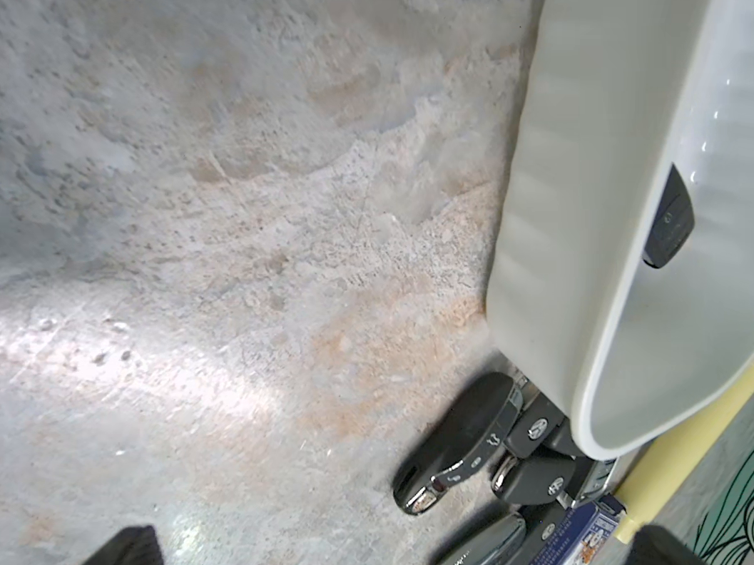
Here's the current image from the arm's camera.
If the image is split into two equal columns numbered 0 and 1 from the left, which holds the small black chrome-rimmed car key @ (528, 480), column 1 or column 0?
Column 1.

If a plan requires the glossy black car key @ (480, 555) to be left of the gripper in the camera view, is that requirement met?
No.

